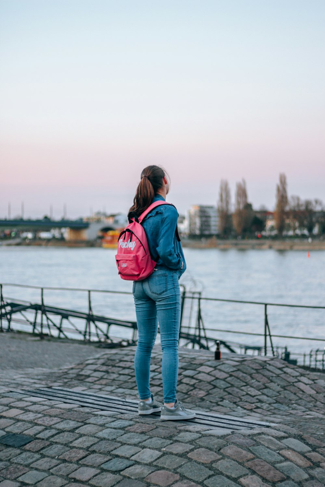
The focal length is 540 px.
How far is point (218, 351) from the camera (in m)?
6.871
